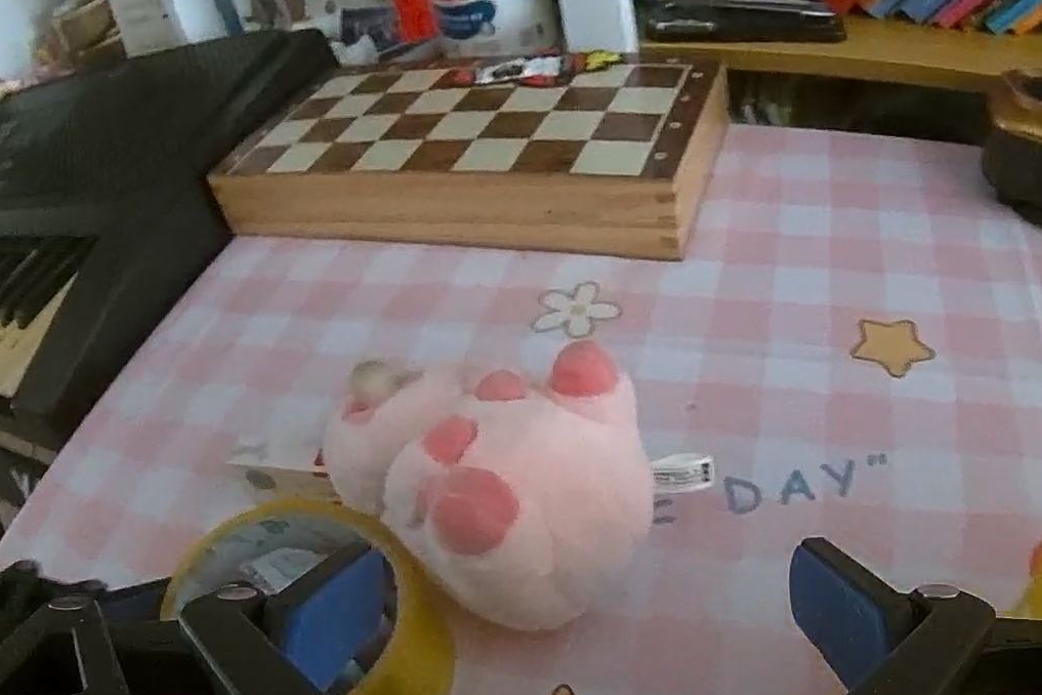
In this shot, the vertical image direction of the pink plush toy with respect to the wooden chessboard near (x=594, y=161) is down.
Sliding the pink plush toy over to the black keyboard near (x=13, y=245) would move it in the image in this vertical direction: up.
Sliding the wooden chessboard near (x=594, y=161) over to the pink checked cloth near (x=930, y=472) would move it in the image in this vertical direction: down.
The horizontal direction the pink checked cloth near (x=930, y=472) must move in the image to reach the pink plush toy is left.
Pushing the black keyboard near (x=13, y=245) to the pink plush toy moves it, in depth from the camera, closer
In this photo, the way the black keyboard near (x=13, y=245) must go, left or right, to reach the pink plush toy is right.
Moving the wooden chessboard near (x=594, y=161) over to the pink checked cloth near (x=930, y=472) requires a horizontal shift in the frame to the right.
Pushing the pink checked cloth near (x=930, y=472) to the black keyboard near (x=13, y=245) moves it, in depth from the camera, farther
